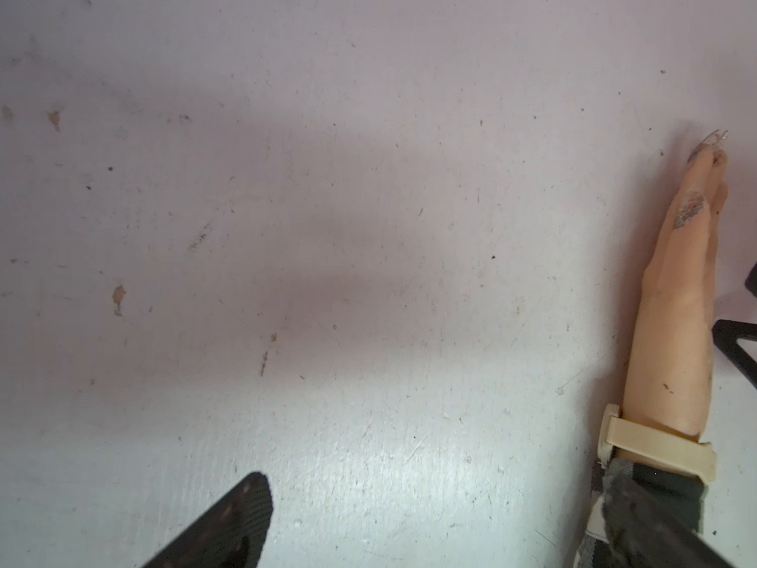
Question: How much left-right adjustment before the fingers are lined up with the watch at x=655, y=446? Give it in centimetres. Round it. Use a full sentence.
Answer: The side offset from the fingertips to the watch at x=655, y=446 works out to 12 cm to the right.

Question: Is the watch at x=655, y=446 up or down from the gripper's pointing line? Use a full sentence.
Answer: In the gripper frame, the vertical direction toward the watch at x=655, y=446 is down.

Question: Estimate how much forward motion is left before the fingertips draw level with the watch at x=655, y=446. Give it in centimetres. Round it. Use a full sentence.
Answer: The remaining forward travel before the fingers are even with the watch at x=655, y=446 is 6 cm.

